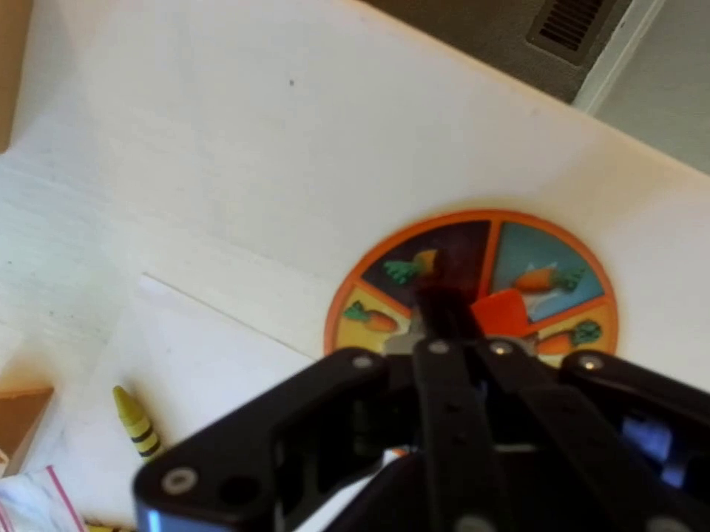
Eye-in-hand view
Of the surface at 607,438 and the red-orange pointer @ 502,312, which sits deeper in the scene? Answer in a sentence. In this photo, of the surface at 607,438 and the red-orange pointer @ 502,312, the more distant one is the red-orange pointer @ 502,312.
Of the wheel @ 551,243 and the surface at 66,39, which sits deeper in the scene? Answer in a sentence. In this photo, of the wheel @ 551,243 and the surface at 66,39, the more distant one is the wheel @ 551,243.
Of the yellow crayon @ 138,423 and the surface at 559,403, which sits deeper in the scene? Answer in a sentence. In this photo, of the yellow crayon @ 138,423 and the surface at 559,403, the more distant one is the yellow crayon @ 138,423.
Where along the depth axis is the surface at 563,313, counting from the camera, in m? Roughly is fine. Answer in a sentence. Seen from the camera, the surface at 563,313 lies at a depth of 0.18 metres.
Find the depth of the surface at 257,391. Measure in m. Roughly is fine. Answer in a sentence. In this image, the depth of the surface at 257,391 is roughly 0.19 metres.
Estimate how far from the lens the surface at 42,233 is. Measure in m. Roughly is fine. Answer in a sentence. The surface at 42,233 has a depth from the camera of 0.16 metres.
